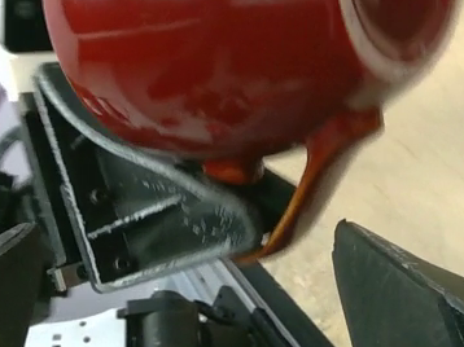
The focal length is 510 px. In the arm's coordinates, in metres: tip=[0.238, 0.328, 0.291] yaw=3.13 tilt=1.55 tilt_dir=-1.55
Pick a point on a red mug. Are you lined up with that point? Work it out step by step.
Red mug: at (241, 3)
Where the gripper would land if it went straight down: (250, 250)
Error right in the picture ≈ 0.063 m
Error up in the picture ≈ 0.020 m
Picture right, in the arm's axes = (cos(yaw), sin(yaw)) = (cos(3.13), sin(3.13)) = (-1.000, 0.012)
Picture up, in the arm's axes = (-sin(yaw), cos(yaw)) = (-0.012, -1.000)
Move = error right × picture right + error up × picture up = 0.063 × (-1.000, 0.012) + 0.020 × (-0.012, -1.000) = (-0.063, -0.019) m
Goal = tip + move = (0.238, 0.328) + (-0.063, -0.019) = (0.175, 0.309) m
Length of the move = √((-0.063)² + (-0.019)²) = 0.066 m
Lined up (within 0.02 m)? 0.066 ≥ 0.02, so no
